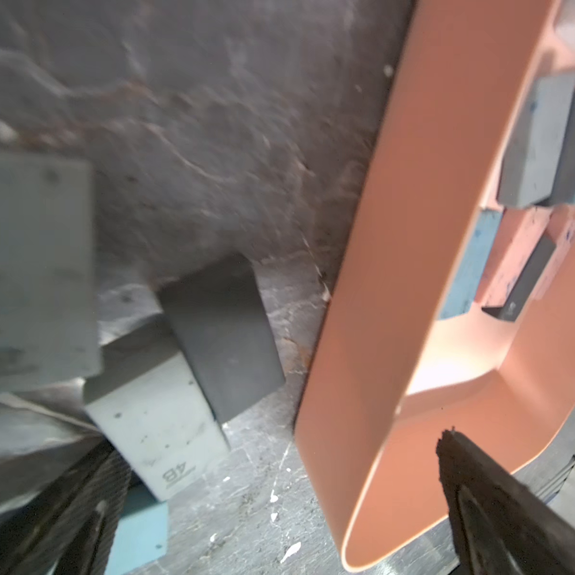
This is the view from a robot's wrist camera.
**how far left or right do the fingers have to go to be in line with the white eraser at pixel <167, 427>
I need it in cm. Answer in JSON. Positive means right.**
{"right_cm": -3.1}

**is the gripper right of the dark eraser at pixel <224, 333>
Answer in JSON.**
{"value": true}

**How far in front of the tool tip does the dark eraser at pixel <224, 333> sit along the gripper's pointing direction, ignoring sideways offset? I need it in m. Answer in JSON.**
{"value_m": 0.008}

